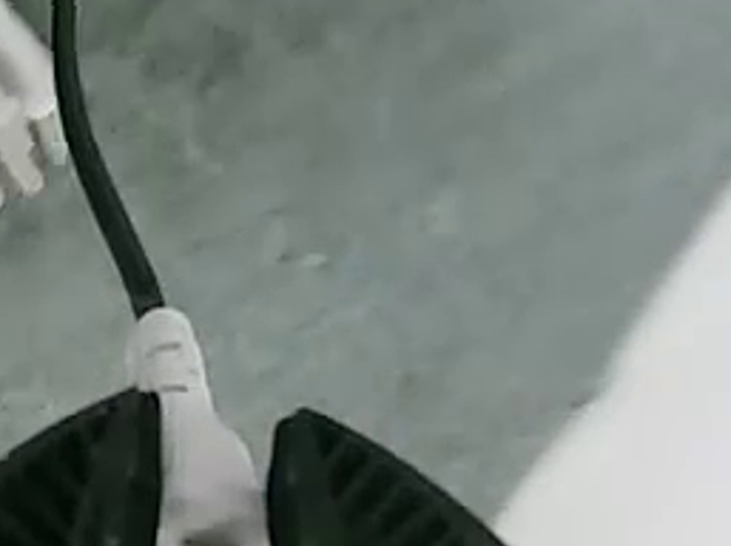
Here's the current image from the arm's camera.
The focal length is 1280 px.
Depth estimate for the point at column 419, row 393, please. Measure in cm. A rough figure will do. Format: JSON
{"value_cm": 42}
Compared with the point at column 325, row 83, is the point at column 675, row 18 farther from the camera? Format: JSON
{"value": true}
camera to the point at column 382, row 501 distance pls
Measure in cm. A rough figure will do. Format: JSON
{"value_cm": 12}
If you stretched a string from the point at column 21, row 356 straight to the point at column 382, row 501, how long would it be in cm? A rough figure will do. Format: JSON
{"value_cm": 22}
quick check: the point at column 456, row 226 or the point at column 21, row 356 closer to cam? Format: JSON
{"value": "point at column 21, row 356"}
